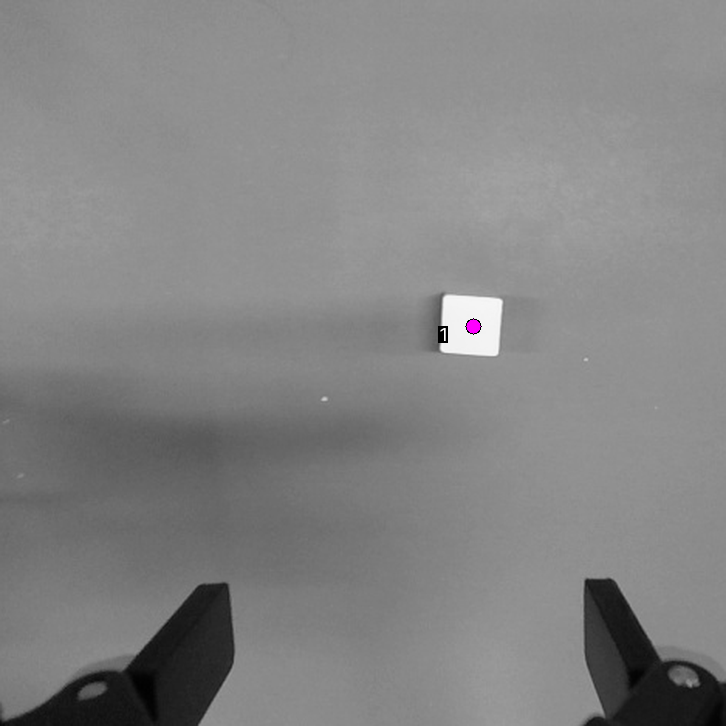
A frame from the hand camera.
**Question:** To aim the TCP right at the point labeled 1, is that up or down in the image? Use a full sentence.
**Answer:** To aim directly at the point labeled 1, the end effector must shift, in its own camera frame, up.

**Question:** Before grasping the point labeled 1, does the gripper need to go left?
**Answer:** no

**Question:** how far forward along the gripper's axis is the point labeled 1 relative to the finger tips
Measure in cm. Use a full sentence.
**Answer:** Measured along the approach axis, the fingertips are short of the point labeled 1 by 36.1 cm.

